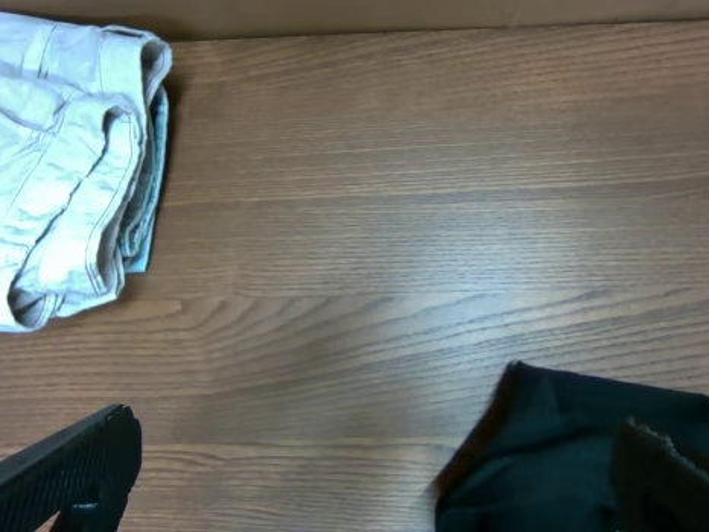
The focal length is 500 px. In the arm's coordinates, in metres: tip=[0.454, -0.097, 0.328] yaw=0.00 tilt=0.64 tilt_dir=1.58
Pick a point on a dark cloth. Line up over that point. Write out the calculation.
Dark cloth: pixel (531, 485)
Where the gripper would land: (379, 371)
Error right in the image ≈ 0.123 m
Error up in the image ≈ -0.088 m
Image right, in the arm's axes = (cos(yaw), sin(yaw)) = (cos(0.00), sin(0.00)) = (1.000, 0.000)
Image up, in the arm's axes = (-sin(yaw), cos(yaw)) = (0.000, 1.000)
Move = error right × image right + error up × image up = 0.123 × (1.000, 0.000) + (-0.088) × (0.000, 1.000) = (0.123, -0.088) m
Goal = tip + move = (0.454, -0.097) + (0.123, -0.088) = (0.577, -0.185) m
Length of the move = √(0.123² + (-0.088)²) = 0.151 m
Lined up already (within 0.02 m)? 0.151 ≥ 0.02, so no
